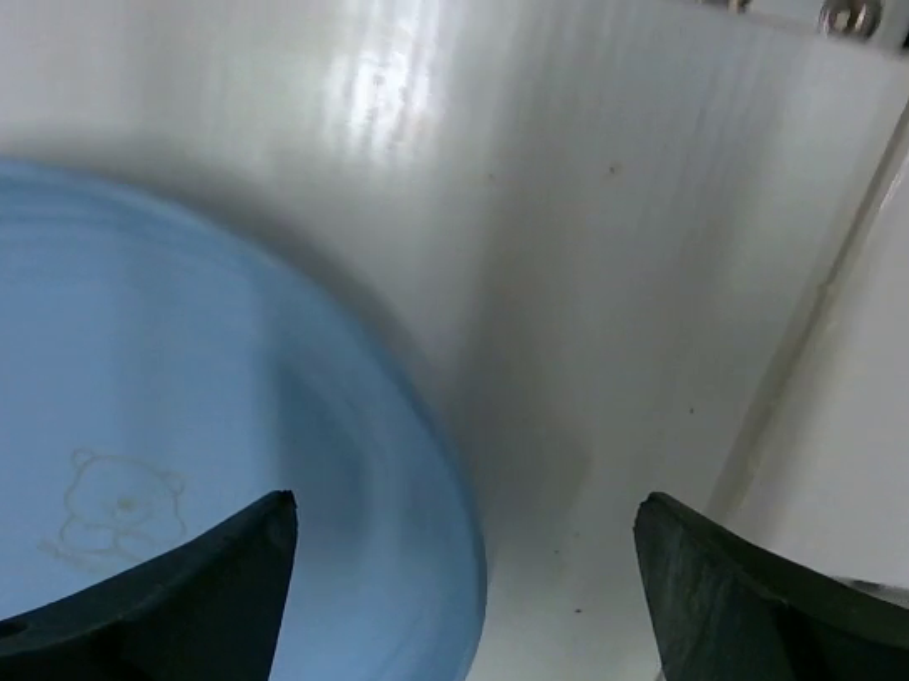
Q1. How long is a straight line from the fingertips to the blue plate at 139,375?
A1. 0.087 m

